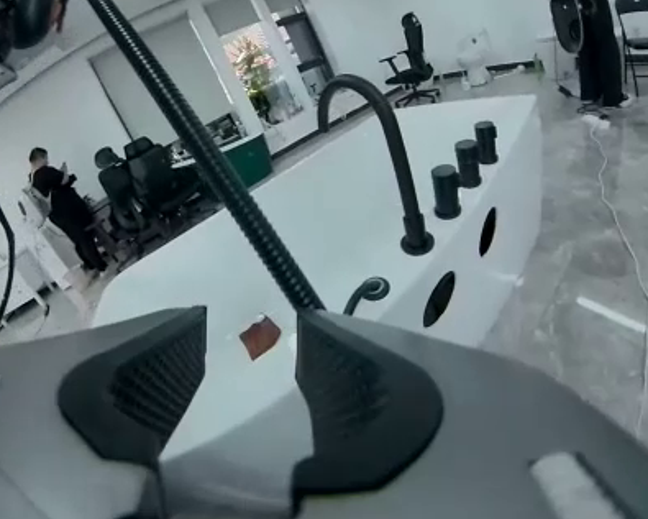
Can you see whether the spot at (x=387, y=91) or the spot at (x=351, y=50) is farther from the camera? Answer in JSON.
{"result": "spot at (x=387, y=91)"}
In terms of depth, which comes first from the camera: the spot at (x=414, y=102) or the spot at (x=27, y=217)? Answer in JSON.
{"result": "spot at (x=27, y=217)"}
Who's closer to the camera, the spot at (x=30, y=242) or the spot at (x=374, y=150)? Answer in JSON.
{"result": "spot at (x=374, y=150)"}
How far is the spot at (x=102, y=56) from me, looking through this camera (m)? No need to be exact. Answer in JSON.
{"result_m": 1.6}
